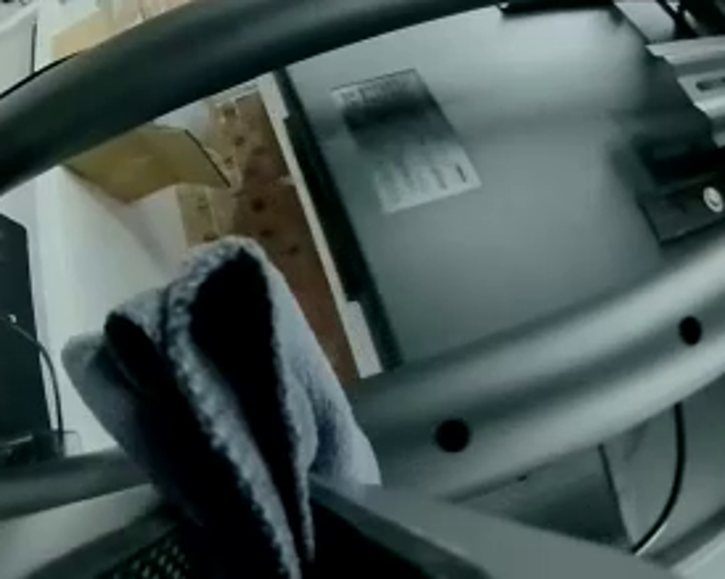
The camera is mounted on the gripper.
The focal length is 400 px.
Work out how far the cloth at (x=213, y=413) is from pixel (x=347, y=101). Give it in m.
0.219 m
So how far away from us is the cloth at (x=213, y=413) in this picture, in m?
0.075 m
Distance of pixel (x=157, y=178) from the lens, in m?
0.693 m
